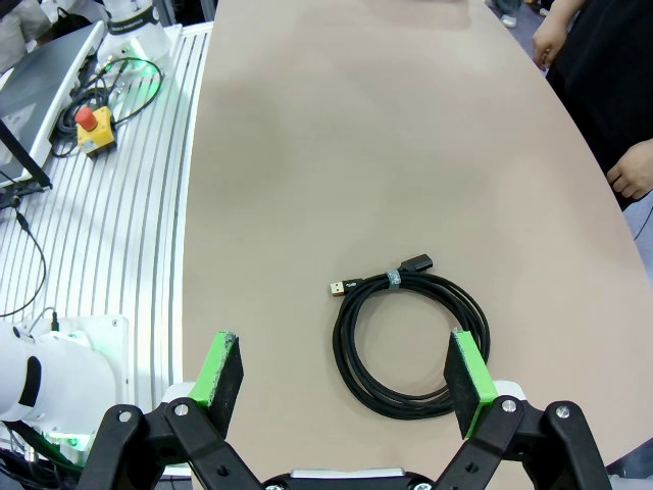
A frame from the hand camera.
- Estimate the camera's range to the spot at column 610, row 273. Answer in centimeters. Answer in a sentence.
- The spot at column 610, row 273 sits 37.9 centimeters from the camera.
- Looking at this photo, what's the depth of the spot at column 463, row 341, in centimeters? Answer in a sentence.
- The estimated depth of the spot at column 463, row 341 from the camera is 12.1 centimeters.
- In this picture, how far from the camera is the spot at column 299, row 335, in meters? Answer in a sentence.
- The estimated depth of the spot at column 299, row 335 from the camera is 0.359 meters.
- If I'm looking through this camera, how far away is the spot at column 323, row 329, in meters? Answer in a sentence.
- The range from the camera to the spot at column 323, row 329 is 0.361 meters.
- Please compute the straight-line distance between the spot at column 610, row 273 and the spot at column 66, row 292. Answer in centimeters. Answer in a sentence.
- A string stretched from the spot at column 610, row 273 to the spot at column 66, row 292 would measure 83.3 centimeters.
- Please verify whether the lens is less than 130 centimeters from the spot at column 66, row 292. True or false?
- True.
